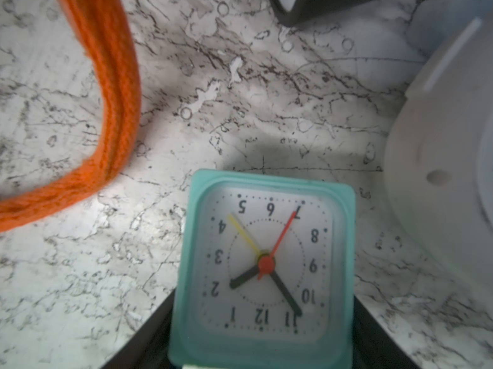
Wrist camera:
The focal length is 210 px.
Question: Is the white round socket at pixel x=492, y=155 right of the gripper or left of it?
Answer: Right.

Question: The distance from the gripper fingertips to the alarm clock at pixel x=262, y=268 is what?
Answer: 27mm.

